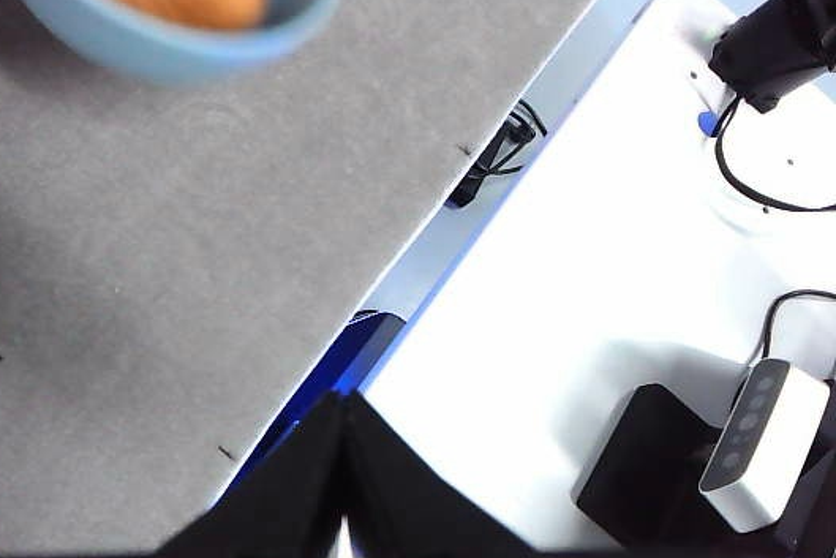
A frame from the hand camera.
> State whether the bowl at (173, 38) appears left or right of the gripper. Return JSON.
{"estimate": "left"}
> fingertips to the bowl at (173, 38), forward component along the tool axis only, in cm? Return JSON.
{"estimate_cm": 15}
